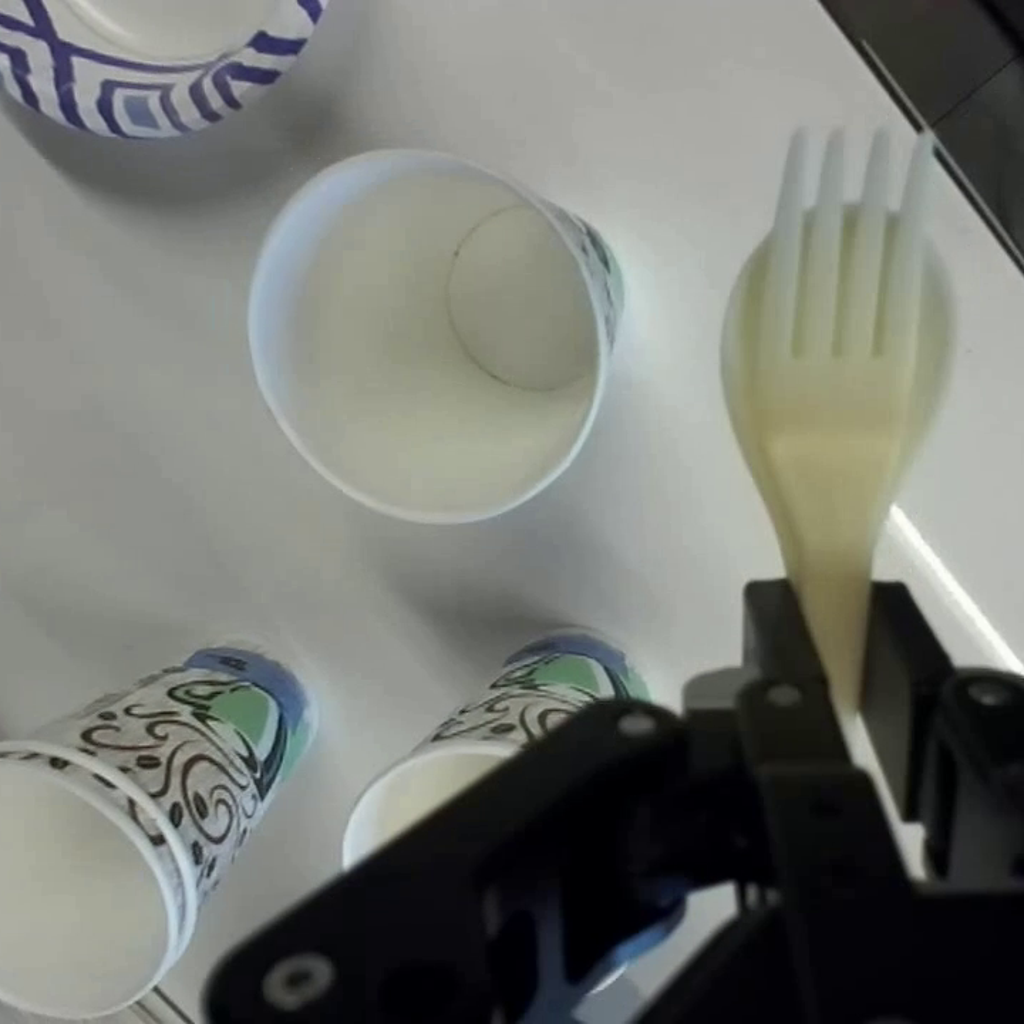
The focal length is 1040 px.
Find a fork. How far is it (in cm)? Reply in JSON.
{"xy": [831, 343], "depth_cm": 17.0}
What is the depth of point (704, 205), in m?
0.34
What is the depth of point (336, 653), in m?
0.41
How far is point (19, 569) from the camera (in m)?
0.41
